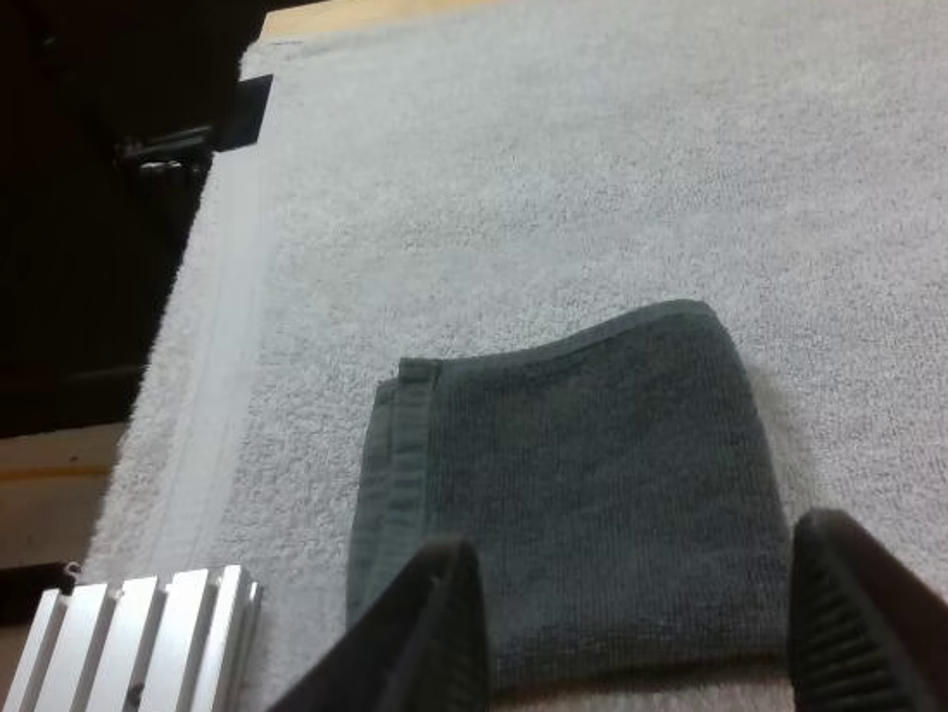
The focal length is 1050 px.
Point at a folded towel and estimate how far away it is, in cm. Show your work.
Position in the image: (570, 493)
Edge pixels: (353, 535), (773, 471)
Apparent span = √((773 - 353)² + (535 - 471)²) = 425 px
Real span ≈ 14.2 cm
Depth = focal length · real span / apparent span = 1050 · 14.2 / 425 = 35.1 cm
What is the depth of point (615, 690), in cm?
31.4
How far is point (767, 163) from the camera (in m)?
0.455
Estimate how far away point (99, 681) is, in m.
0.341
